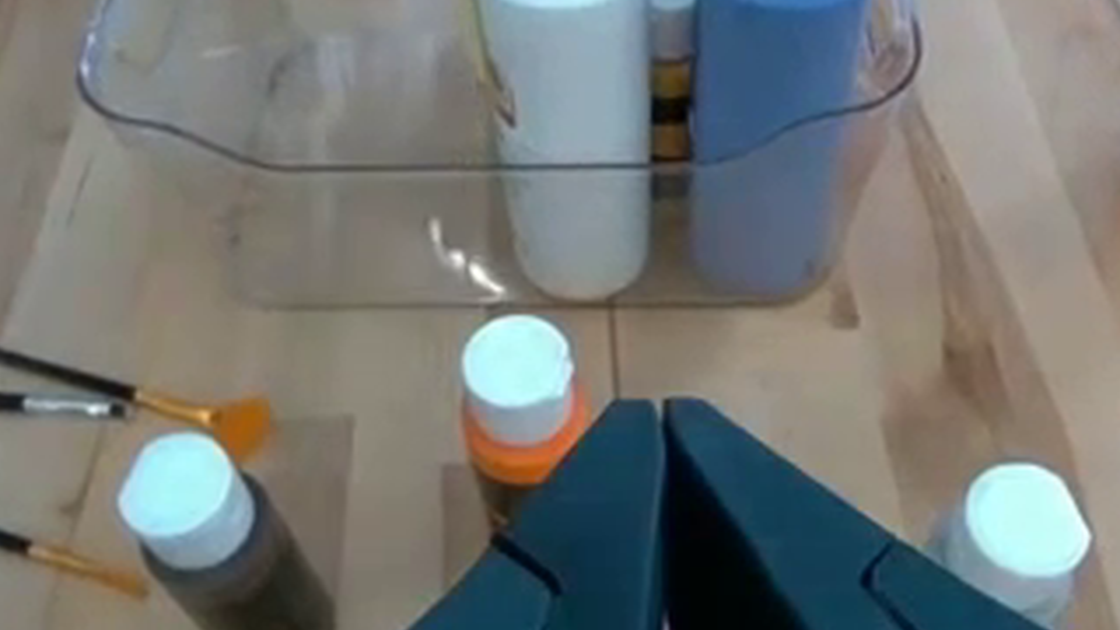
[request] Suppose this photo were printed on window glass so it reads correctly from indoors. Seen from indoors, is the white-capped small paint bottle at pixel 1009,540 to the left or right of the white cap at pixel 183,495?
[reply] right
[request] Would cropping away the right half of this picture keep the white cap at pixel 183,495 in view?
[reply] yes
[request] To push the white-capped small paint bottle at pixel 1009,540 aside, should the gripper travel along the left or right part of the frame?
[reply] right
